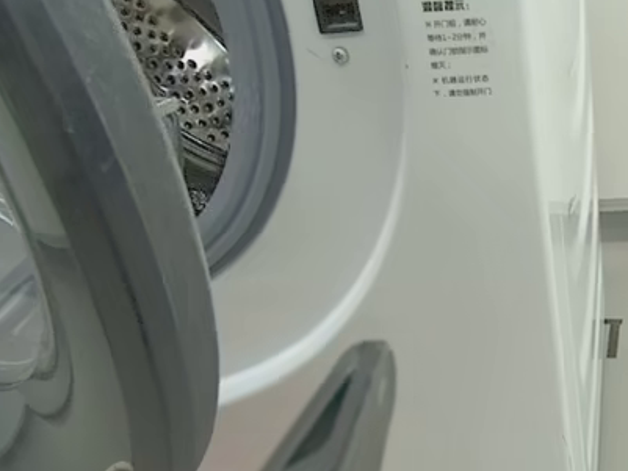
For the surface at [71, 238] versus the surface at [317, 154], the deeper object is the surface at [317, 154].
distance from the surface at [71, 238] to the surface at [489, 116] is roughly 0.185 metres
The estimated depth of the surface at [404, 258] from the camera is 0.385 metres.
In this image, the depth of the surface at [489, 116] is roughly 0.334 metres.
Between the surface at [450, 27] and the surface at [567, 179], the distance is 0.146 metres.
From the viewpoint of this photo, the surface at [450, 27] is 0.322 metres away.
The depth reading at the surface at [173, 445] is 0.256 metres.
